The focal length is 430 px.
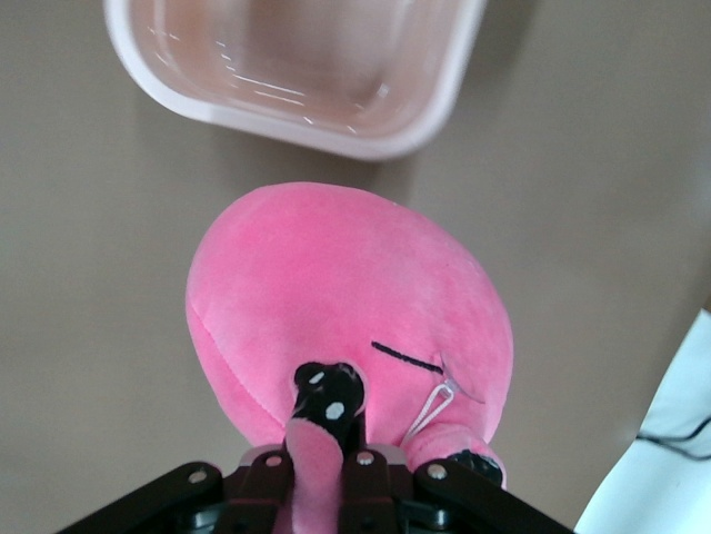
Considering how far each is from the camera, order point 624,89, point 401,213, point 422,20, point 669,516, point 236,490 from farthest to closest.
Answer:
point 669,516 → point 624,89 → point 422,20 → point 401,213 → point 236,490

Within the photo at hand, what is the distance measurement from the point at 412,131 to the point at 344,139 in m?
0.049

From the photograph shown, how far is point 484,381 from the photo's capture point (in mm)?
166

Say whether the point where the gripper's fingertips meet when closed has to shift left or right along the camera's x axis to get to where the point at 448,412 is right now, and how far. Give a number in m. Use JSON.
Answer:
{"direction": "right", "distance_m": 0.043}

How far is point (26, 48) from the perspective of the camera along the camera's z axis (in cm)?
39.4

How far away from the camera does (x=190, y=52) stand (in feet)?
1.280

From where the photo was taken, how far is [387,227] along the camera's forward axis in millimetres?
187

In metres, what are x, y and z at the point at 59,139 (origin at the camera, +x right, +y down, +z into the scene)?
(-0.297, -0.128, 0.423)

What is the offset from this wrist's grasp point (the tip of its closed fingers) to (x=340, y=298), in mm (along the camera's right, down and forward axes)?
(4, -48, 6)

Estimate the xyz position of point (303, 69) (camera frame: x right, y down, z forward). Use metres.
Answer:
(-0.052, -0.190, 0.408)

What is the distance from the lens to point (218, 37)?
0.394 meters

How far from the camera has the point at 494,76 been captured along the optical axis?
425 millimetres

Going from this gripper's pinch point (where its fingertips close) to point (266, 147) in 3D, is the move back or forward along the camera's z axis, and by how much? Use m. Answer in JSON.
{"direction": "forward", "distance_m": 0.272}

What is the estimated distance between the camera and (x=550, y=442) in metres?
0.605

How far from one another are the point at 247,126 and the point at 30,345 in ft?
1.370

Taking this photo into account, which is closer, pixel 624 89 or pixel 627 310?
pixel 624 89

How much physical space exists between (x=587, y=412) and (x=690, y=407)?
150mm

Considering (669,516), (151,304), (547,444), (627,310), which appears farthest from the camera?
(669,516)

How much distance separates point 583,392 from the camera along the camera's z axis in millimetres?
576

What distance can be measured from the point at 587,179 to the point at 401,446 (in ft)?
1.424

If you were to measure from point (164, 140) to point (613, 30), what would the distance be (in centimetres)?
45.6

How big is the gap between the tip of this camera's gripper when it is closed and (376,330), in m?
0.040

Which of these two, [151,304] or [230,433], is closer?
[151,304]

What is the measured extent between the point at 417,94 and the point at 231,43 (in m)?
0.188

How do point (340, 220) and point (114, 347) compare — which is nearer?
point (340, 220)

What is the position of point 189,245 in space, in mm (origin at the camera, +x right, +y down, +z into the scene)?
(-185, -26, 470)

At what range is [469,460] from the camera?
0.127 metres
